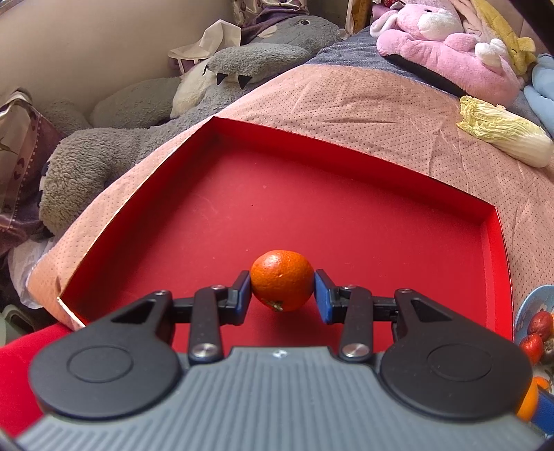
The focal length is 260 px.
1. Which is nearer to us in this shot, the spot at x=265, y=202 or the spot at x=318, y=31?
spot at x=265, y=202
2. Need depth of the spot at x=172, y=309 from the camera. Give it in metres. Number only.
0.087
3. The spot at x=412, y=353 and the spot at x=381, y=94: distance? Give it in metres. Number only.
0.416
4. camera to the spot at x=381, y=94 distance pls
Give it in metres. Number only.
0.373
